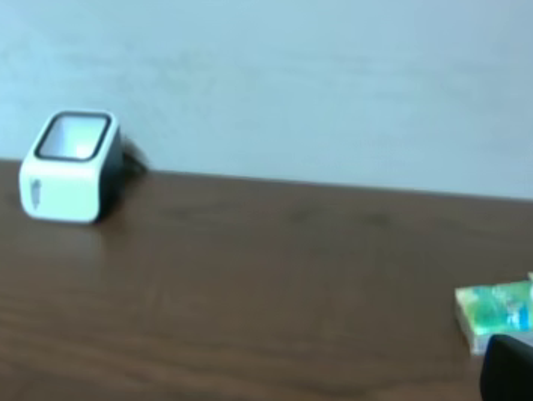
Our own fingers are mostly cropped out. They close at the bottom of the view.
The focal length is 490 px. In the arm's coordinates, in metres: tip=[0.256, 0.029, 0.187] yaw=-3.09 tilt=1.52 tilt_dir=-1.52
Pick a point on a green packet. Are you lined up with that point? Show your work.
Green packet: at (520, 309)
Going straight down, the gripper lands: below the picture
Error right in the picture: about 0.231 m
Error up in the picture: about 0.223 m
Picture right, in the arm's axes = (cos(yaw), sin(yaw)) = (cos(-3.09), sin(-3.09)) = (-0.999, -0.052)
Picture up, in the arm's axes = (-sin(yaw), cos(yaw)) = (0.052, -0.999)
Move = error right * picture right + error up * picture up = 0.231 * (-0.999, -0.052) + 0.223 * (0.052, -0.999) = (-0.219, -0.235) m
Goal = tip + move = (0.256, 0.029) + (-0.219, -0.235) = (0.037, -0.206) m
Length of the move = sqrt((-0.219)^2 + (-0.235)^2) = 0.321 m
Lined up (within 0.02 m)? 0.321 >= 0.02, so no
